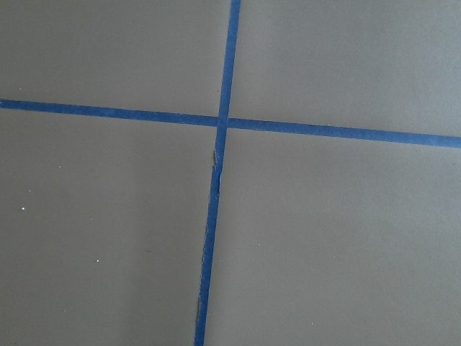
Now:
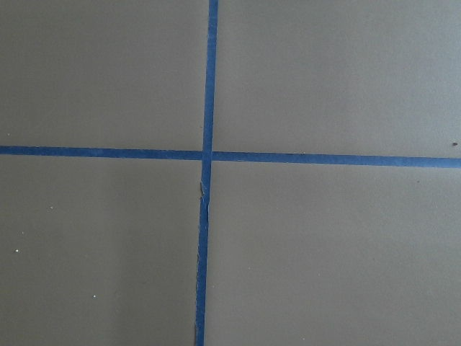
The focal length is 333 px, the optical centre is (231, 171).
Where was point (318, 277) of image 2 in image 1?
[333, 260]
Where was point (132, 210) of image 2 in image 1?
[140, 174]
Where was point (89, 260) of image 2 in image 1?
[94, 223]
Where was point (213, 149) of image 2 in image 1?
[230, 116]
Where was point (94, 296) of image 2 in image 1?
[97, 261]
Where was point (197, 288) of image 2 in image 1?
[203, 261]
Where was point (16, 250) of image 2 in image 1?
[22, 208]
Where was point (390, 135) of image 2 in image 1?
[425, 111]
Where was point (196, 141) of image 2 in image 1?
[212, 106]
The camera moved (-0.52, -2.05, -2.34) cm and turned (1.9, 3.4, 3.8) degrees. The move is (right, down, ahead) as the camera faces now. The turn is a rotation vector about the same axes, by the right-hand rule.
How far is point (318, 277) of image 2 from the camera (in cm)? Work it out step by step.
Same point in image 1: (333, 260)
Lens distortion: small
Corrected for the turn = (333, 260) rotated by (-1.9, -3.4, -3.8) degrees = (319, 264)
Parallax in y = 264 - 277 = -13 px
Pixels from centre = 264 - 171 = 93 px
Depth = (focal length * move down - pixels from centre * move ahead) / parallax = (333 * (-2.05) - 93 * (-2.34)) / (-13) = (-682.65 - (-217.62)) / (-13) = -465.03 / (-13) = 35.8 cm
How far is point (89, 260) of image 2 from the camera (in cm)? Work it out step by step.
Same point in image 1: (94, 223)
Lens distortion: small
Corrected for the turn = (94, 223) rotated by (-1.9, -3.4, -3.8) degrees = (74, 246)
Parallax in x = 74 - 89 = -15 px
Pixels from centre = 74 - 231 = -157 px
Depth = (focal length * move right - pixels from centre * move ahead) / parallax = (333 * (-0.52) - (-157) * (-2.34)) / (-15) = (-173.16 - 367.38) / (-15) = -540.54 / (-15) = 36.0 cm
